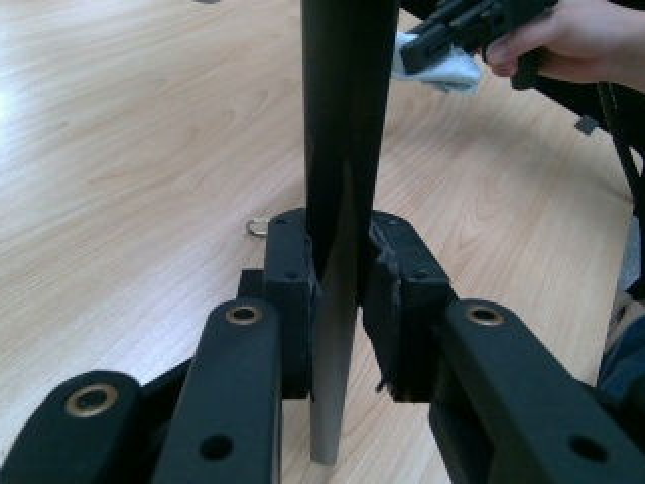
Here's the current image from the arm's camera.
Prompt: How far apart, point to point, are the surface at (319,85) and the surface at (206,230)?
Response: 23.1 centimeters

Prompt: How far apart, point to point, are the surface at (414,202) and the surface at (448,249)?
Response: 5.0 centimeters

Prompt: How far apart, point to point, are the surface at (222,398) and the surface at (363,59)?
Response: 5.6 centimeters

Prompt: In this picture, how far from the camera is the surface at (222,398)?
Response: 5.7 centimeters

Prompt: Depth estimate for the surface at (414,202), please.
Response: 37.7 centimeters

